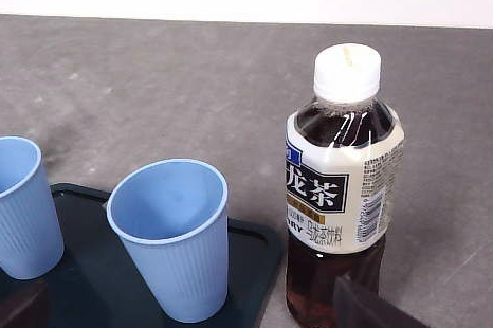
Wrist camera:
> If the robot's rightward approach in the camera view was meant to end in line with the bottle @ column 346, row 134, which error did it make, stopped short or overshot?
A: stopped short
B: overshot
A: stopped short
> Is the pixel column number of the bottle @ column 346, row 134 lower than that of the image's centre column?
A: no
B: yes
A: no
